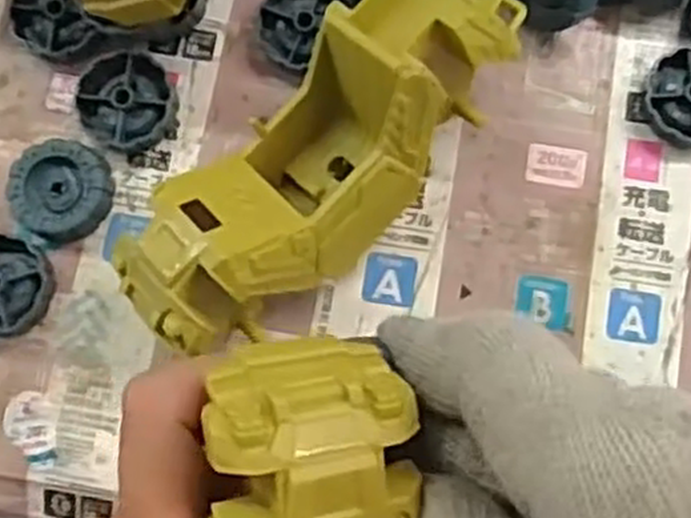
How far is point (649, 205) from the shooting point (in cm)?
35.7

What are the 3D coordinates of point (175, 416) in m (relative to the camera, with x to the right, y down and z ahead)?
(-0.043, 0.040, 0.241)

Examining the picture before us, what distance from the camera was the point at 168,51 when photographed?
15.10 inches

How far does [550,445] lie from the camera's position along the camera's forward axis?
0.676 feet

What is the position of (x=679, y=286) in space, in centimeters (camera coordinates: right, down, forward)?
(13.1, 1.1, 35.0)

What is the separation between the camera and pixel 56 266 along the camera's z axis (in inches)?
14.60

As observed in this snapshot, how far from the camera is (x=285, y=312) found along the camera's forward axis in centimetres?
36.1

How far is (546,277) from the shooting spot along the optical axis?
1.164ft

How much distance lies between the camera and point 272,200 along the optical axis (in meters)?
0.321

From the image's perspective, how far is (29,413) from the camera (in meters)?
0.364

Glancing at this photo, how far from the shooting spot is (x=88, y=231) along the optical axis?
36.7cm

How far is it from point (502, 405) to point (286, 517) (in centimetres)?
5.9

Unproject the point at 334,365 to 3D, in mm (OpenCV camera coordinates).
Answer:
(-2, 28, 242)
